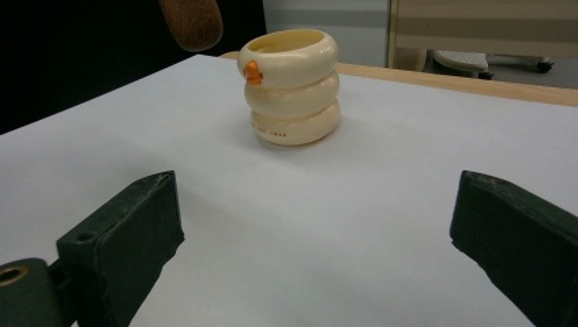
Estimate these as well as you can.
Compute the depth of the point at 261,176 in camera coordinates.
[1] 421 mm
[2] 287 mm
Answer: [2] 287 mm
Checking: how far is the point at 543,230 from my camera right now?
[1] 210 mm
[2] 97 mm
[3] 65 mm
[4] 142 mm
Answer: [3] 65 mm
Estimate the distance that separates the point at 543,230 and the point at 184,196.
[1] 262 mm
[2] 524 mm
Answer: [1] 262 mm
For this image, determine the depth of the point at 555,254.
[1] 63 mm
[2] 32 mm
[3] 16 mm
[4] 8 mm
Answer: [1] 63 mm
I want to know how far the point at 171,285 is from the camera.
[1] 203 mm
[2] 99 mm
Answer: [1] 203 mm
